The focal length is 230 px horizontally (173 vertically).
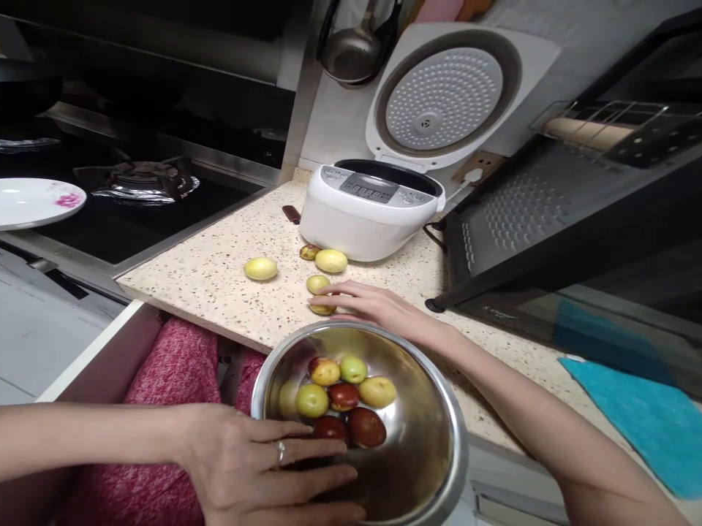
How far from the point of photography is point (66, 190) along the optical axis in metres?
0.318

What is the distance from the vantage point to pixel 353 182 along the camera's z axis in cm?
34.5

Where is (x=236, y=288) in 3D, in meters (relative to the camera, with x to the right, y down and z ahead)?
(-0.175, 0.053, 0.324)

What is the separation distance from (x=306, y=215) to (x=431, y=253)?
0.326m

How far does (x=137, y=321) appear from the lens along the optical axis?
30.1 cm

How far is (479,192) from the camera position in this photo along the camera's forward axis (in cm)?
61.7

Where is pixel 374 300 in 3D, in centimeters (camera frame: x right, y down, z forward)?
(2.5, 6.1, 29.3)

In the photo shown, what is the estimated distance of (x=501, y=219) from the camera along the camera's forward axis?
0.468m

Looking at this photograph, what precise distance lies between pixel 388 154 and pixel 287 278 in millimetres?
432

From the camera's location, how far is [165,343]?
0.357 m

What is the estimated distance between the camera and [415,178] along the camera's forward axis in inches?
19.83

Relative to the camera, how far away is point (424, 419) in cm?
26.2

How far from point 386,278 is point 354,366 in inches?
9.21

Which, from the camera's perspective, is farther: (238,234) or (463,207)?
(463,207)

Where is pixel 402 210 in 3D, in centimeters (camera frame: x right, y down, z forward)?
(6.7, -9.7, 34.6)

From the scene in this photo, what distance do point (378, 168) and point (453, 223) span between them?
266mm

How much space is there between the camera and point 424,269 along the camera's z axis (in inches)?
20.99

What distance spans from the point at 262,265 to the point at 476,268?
1.161ft

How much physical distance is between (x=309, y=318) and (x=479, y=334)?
0.290 meters
